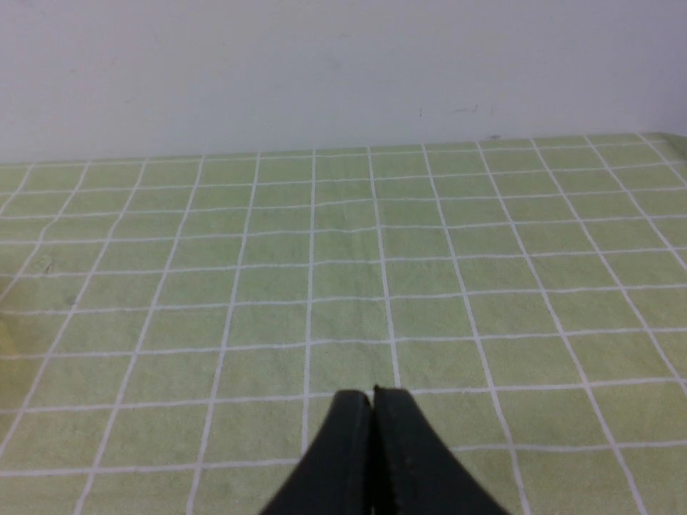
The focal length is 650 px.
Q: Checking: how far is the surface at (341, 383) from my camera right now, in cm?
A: About 37.2 cm
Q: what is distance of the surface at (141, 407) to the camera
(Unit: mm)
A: About 362 mm
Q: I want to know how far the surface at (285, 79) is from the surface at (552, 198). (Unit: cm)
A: About 25.4 cm
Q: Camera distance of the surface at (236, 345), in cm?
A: About 40.1 cm
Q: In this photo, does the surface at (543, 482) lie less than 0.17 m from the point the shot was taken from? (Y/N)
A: N
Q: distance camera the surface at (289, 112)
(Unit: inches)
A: About 23.7 in
